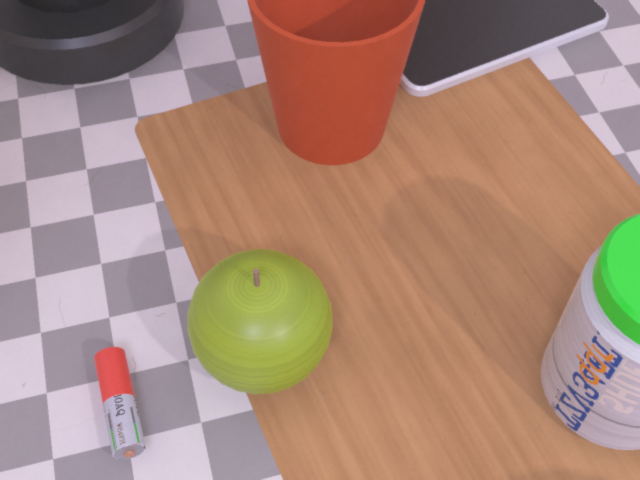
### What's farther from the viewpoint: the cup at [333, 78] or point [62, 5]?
Point [62, 5] is further.

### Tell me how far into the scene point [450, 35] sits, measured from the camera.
529 millimetres, roughly.

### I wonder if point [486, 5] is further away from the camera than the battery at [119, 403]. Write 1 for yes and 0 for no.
1

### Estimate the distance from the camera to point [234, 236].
I'd say 446 millimetres.

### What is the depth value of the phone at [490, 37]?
528 millimetres, roughly.

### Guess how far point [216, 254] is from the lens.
Somewhere near 439 millimetres.

